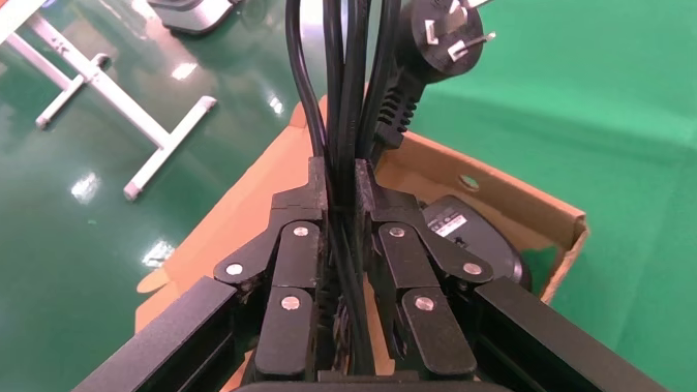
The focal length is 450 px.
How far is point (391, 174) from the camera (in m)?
0.406
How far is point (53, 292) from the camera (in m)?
1.533
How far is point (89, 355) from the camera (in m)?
1.347
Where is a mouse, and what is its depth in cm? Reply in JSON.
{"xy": [480, 239], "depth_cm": 30.8}
